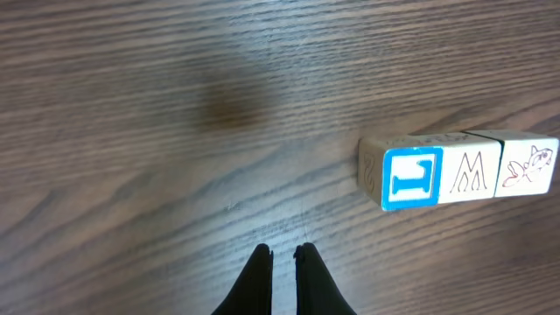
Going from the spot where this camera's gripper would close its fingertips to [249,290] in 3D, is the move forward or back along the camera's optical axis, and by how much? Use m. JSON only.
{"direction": "back", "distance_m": 0.031}

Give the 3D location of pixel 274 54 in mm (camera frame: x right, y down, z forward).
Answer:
(-3, -51, 140)

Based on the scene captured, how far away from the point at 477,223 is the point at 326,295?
0.557 feet

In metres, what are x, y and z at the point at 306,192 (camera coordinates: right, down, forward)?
(0.014, 0.019, 0.162)

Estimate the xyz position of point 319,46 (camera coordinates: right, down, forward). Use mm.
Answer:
(19, -56, 142)

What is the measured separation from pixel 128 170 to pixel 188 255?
0.192 ft

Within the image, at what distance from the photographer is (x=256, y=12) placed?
13.4 cm

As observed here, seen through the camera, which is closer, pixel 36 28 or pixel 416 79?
pixel 36 28

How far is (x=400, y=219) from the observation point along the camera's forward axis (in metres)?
0.17

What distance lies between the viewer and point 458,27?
149 millimetres

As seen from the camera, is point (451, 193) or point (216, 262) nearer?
point (451, 193)

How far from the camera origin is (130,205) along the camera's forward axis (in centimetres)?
15.0

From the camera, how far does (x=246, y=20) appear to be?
135 mm

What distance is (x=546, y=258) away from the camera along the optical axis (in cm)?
19.8

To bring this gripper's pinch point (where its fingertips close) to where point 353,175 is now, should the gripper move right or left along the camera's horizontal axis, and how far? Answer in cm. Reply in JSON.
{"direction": "right", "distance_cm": 4.2}

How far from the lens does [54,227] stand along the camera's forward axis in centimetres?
14.8

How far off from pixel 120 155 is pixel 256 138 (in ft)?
0.23

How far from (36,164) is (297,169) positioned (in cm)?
13.1

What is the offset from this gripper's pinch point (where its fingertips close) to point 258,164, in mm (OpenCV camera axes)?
(-11, -31, 58)

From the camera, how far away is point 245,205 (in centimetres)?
15.9

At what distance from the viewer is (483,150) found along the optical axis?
0.14 metres

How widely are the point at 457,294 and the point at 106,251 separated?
0.23m

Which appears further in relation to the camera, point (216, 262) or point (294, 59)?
point (216, 262)

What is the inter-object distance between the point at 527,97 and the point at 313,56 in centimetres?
13.0

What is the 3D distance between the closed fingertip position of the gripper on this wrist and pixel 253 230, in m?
0.07
